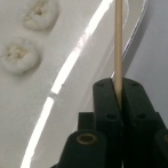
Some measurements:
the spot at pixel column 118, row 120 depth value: 7.5 cm
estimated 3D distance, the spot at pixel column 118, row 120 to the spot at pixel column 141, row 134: 0.8 cm
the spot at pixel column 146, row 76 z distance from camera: 15.1 cm
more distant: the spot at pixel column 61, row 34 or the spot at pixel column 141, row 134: the spot at pixel column 61, row 34
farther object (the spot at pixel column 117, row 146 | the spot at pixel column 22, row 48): the spot at pixel column 22, row 48
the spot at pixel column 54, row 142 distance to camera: 14.7 cm
